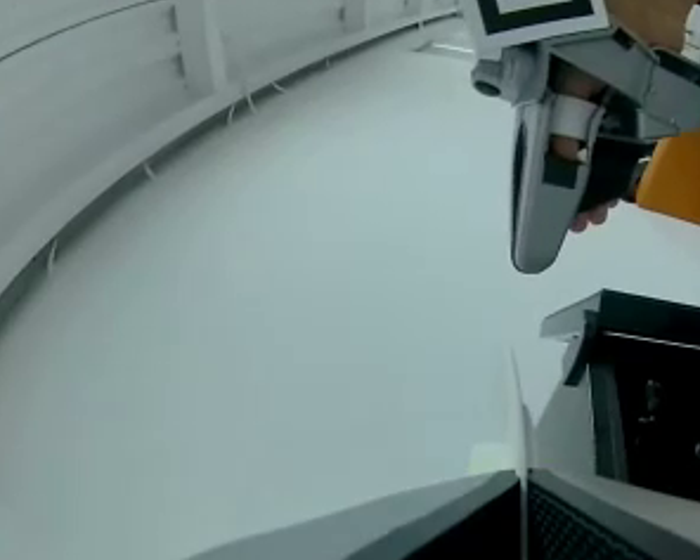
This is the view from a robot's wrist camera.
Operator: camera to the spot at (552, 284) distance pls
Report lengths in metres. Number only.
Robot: 0.9
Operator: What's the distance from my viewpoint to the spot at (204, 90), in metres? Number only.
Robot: 1.8
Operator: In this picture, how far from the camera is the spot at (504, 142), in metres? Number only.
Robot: 1.7
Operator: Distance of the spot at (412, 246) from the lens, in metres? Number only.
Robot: 1.1
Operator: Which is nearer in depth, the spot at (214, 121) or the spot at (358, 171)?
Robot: spot at (358, 171)
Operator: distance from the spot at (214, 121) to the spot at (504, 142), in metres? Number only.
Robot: 1.6
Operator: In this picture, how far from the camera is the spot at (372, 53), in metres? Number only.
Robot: 3.1
